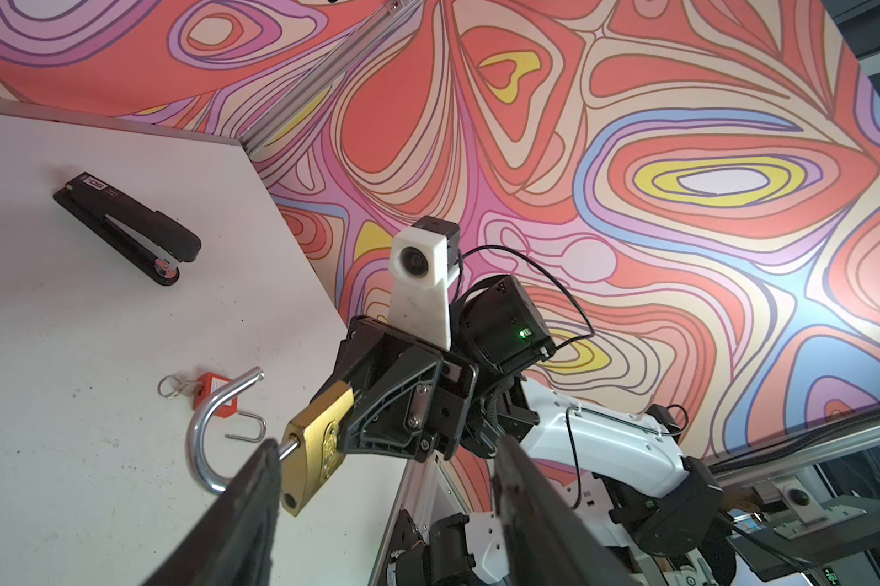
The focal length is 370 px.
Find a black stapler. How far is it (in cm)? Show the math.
Location: (143, 233)
Edges: (110, 244), (142, 204)
Apparent size = sqrt((142 - 110)^2 + (244 - 204)^2) = 51 px
Actual size ≈ 6.1 cm
Distance = focal length * actual size / apparent size = 370 * 6.1 / 51 = 44.3 cm
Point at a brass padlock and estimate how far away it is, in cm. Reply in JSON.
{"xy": [316, 458], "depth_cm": 17.5}
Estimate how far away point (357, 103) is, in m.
0.789
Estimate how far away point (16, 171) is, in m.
0.399
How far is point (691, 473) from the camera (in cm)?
37.6
